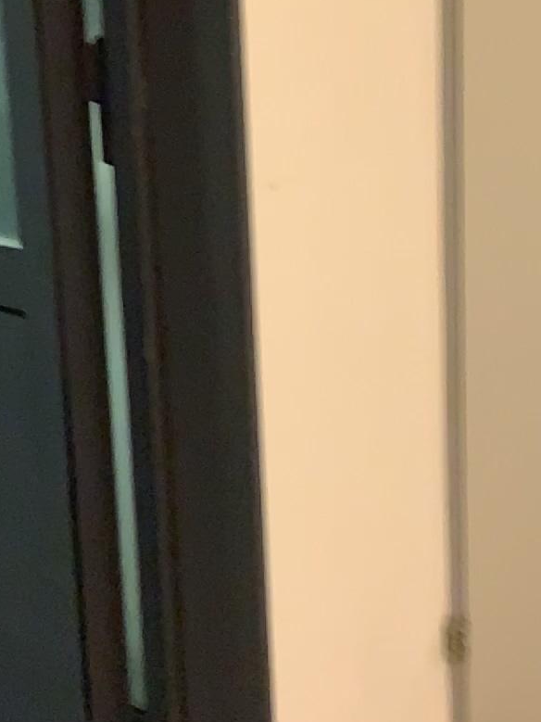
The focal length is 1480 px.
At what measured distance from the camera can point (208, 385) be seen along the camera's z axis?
1.71 metres

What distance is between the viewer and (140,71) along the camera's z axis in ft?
5.30

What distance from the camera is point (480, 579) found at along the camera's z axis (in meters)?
2.42

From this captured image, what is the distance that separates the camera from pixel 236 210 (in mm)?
1656

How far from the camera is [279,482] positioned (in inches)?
74.6

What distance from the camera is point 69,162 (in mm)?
1688

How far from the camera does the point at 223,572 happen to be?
5.84 ft

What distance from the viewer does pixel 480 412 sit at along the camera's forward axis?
7.66 ft

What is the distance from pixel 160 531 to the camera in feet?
5.88
